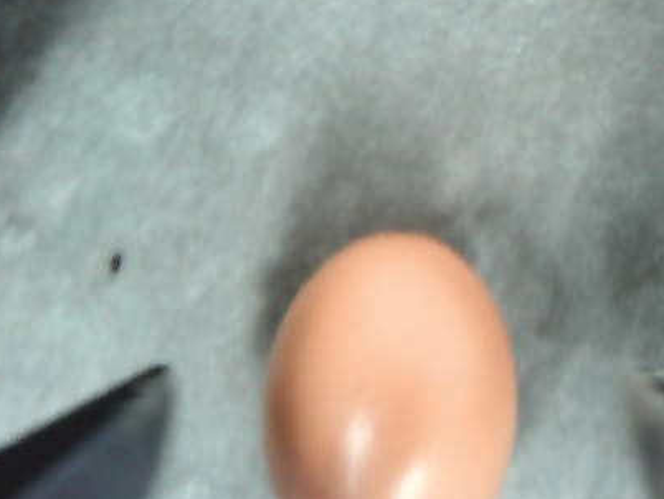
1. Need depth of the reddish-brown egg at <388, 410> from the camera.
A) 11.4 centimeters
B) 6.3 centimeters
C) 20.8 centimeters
A) 11.4 centimeters
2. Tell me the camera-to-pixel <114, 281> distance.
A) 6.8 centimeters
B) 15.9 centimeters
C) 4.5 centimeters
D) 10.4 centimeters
B) 15.9 centimeters
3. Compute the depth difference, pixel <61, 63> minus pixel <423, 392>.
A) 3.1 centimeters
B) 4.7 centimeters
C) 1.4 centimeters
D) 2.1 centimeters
B) 4.7 centimeters
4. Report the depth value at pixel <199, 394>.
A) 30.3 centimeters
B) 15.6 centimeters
B) 15.6 centimeters
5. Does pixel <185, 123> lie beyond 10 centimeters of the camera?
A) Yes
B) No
A) Yes
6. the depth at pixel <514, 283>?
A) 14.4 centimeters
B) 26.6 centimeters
A) 14.4 centimeters
